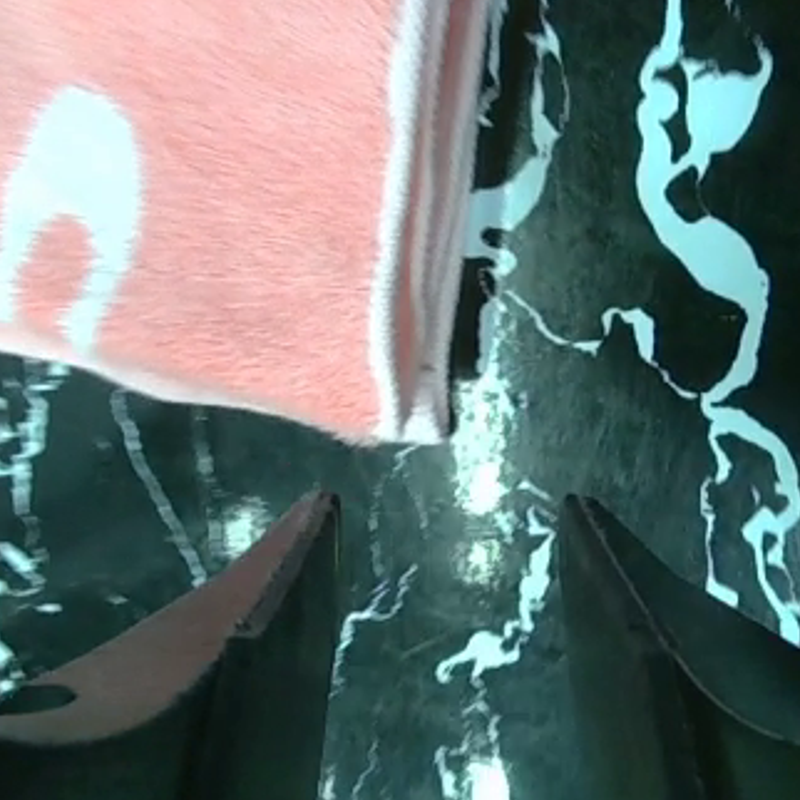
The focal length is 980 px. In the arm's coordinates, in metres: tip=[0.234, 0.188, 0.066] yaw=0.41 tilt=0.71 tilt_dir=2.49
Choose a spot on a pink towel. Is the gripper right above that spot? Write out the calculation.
Pink towel: at (88, 78)
Where the gripper would land: (565, 415)
Error right in the image ≈ -0.095 m
Error up in the image ≈ 0.070 m
Image right, in the arm's axes = (cos(yaw), sin(yaw)) = (cos(0.41), sin(0.41)) = (0.917, 0.399)
Image up, in the arm's axes = (-sin(yaw), cos(yaw)) = (-0.399, 0.917)
Move = error right × image right + error up × image up = -0.095 × (0.917, 0.399) + 0.070 × (-0.399, 0.917) = (-0.115, 0.026) m
New position = tip + move = (0.234, 0.188) + (-0.115, 0.026) = (0.119, 0.214) m
Length of the move = √((-0.115)² + 0.026²) = 0.118 m
Lined up (within 0.02 m)? 0.118 ≥ 0.02, so no
